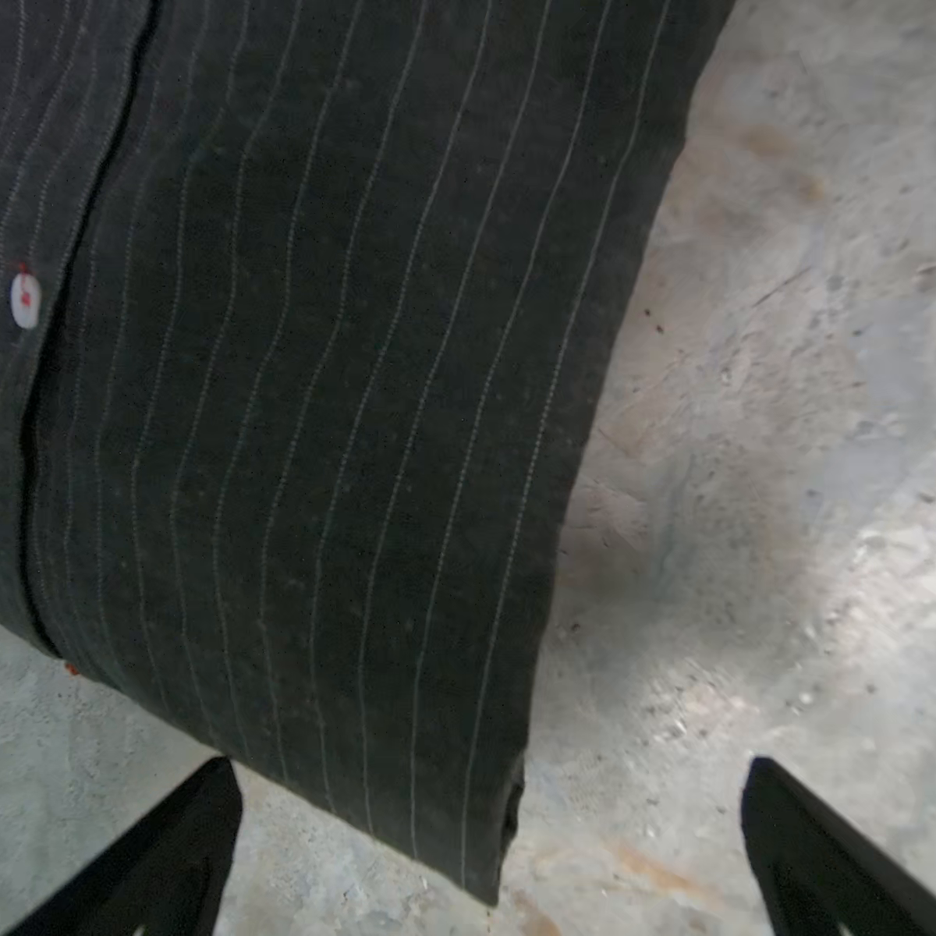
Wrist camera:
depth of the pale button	14.3 cm.
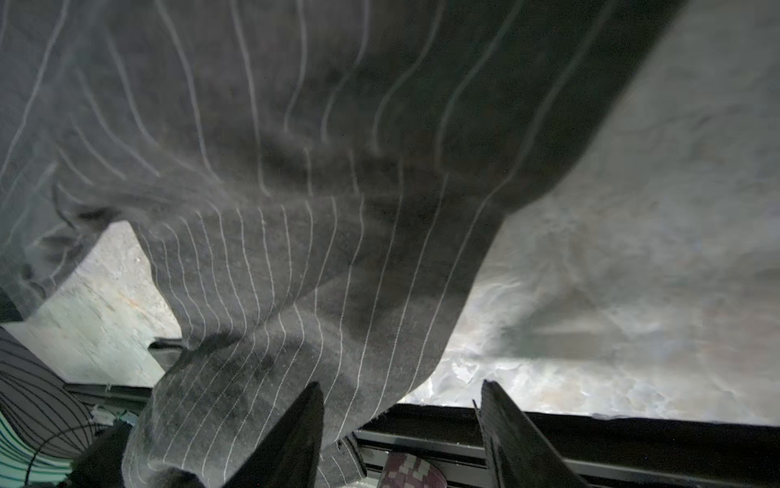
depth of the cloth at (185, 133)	5.8 cm.
